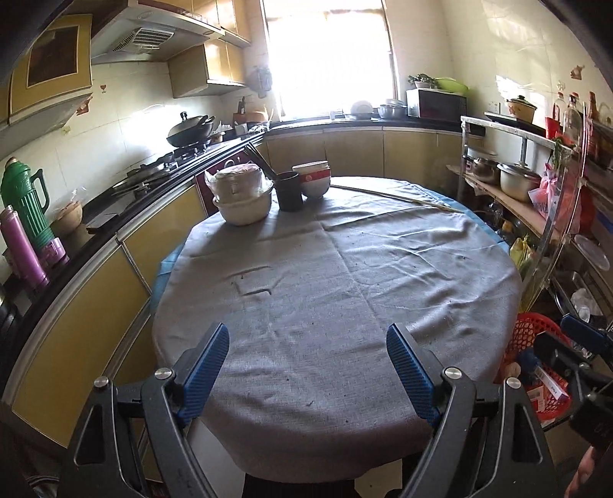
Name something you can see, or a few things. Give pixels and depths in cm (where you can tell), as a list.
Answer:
- white carton (548, 387)
- basket (532, 333)
- kitchen counter (124, 220): 49.4 cm
- red-banded bowl (314, 180): 67.4 cm
- black chopstick holder (289, 190): 66.1 cm

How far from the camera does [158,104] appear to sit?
1.067 meters

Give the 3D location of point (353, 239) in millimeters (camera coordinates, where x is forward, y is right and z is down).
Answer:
(522, 107, -52)

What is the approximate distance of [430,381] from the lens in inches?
2.72

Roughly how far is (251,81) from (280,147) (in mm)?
898

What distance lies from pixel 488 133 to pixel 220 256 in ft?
6.359

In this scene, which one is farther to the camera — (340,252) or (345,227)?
(345,227)

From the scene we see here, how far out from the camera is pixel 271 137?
156.2 centimetres

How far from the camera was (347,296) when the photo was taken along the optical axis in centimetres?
39.0

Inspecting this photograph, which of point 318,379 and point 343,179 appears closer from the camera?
point 318,379

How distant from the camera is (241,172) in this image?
578 millimetres

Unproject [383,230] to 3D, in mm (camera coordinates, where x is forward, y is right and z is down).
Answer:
(540, 185, -78)

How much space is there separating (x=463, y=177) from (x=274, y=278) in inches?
44.02

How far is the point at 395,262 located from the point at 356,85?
204.4cm

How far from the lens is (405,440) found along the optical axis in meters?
0.201

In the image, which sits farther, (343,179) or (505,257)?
(343,179)

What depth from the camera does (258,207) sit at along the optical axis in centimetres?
63.1

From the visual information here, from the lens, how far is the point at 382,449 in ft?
0.659
